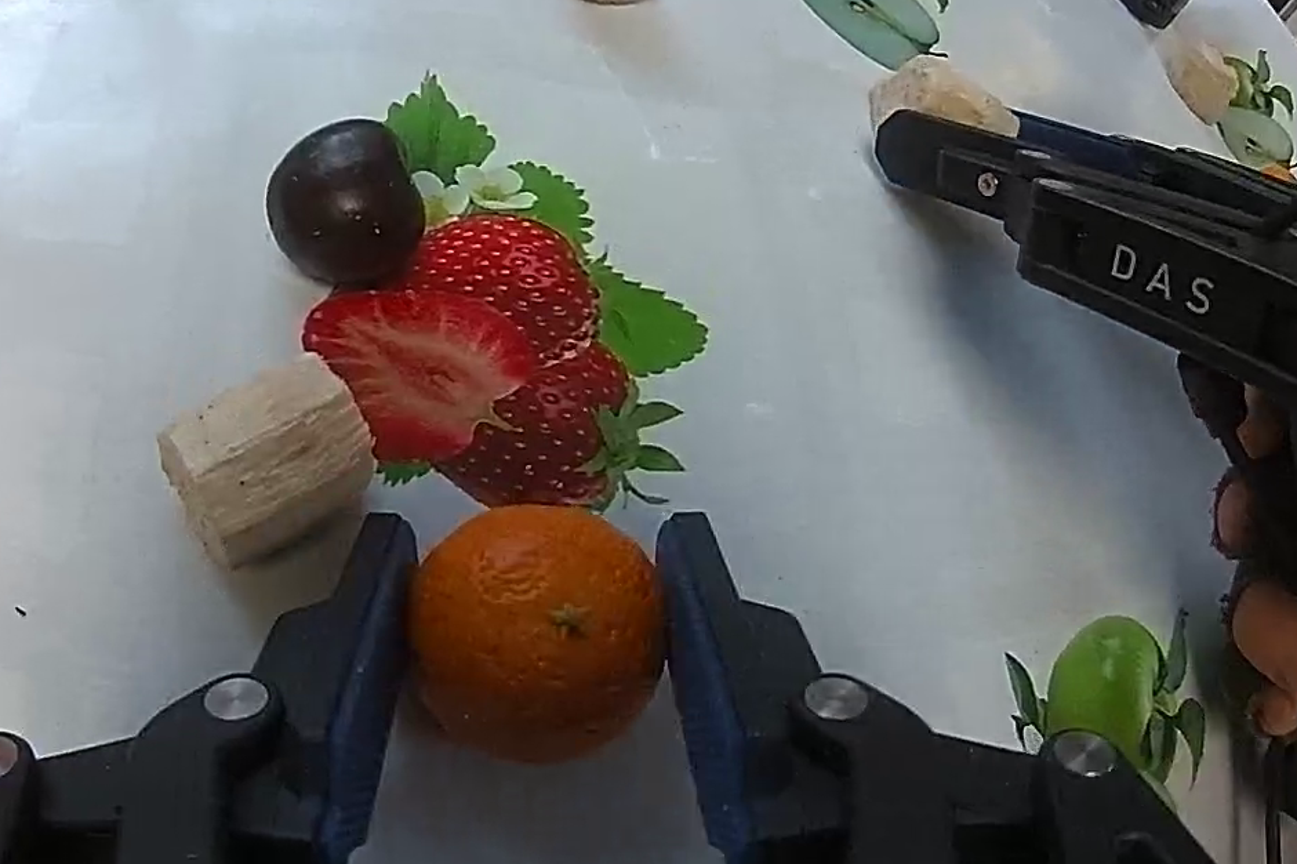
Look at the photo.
If the goal is to get the dark plum nearer the photo's vertical midline, should I tap its right or left side?
Answer: Left
If you convert top-origin pixel y to y-up coordinates using y' = height - y, which has the larger y', the small round orange at pixel (538, 632) or the dark plum?
Answer: The dark plum
